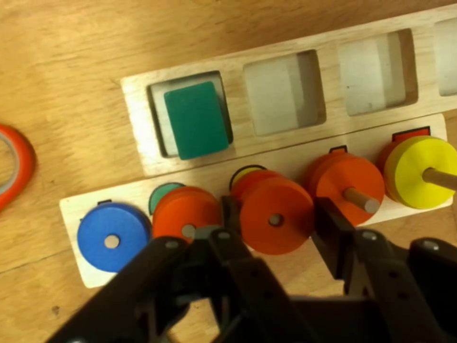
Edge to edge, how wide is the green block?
0.9 inches

